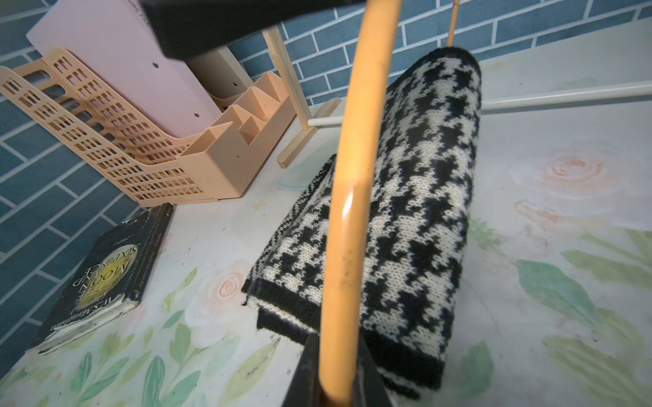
### Estimate the camera's range to the spot at pixel (596, 121).
1. 0.544m 2. 1.188m 3. 0.249m 4. 0.114m
3

### Answer this for the image: the scarf at pixel (423, 183) closer to the camera than the spot at pixel (330, 356)?
1. Yes 2. No
2

### Guess how far the spot at pixel (346, 317) is from the lens.
1. 0.094m 2. 0.064m
2

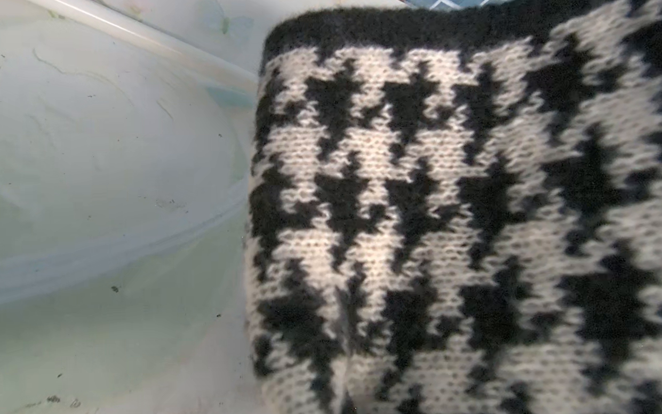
### Estimate the camera's range to the knit at pixel (539, 231).
1. 0.058m 2. 0.169m 3. 0.099m 4. 0.034m
3

### Answer this for the image: the spot at pixel (561, 360) closer to the camera than the spot at pixel (176, 229)?
1. Yes 2. No
1

### Guess how far the spot at pixel (555, 148) is from the lens.
1. 0.026m 2. 0.101m 3. 0.051m
2

